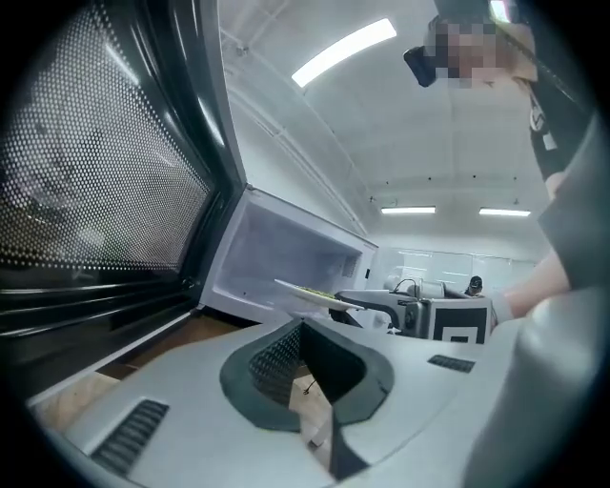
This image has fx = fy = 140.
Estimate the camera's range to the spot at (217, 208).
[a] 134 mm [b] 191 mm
b
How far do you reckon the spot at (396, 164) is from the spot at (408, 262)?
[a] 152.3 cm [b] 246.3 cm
b
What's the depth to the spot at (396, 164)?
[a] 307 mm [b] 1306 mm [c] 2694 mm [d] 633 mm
c
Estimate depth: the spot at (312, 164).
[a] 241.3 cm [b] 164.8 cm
a
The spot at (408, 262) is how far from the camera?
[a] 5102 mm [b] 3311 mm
b
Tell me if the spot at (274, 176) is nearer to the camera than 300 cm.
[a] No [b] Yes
b
